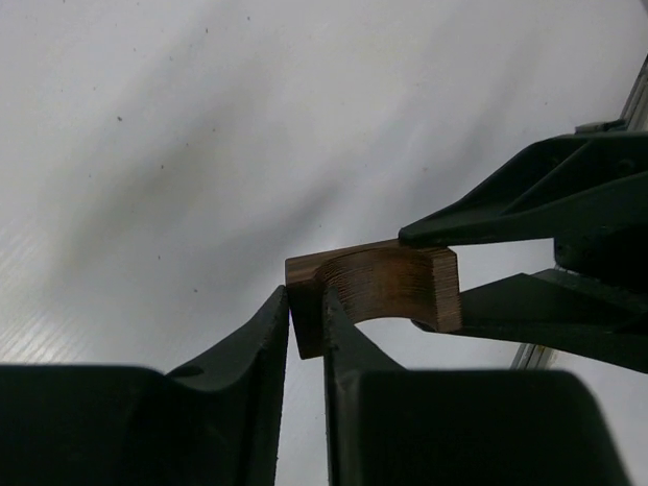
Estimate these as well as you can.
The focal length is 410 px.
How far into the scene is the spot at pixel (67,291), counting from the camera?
about 0.224 m
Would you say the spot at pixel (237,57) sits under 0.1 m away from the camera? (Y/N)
N
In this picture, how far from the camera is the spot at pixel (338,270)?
about 0.152 m
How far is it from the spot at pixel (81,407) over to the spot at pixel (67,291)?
about 0.228 m
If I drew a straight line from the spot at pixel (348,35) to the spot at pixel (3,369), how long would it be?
about 0.331 m
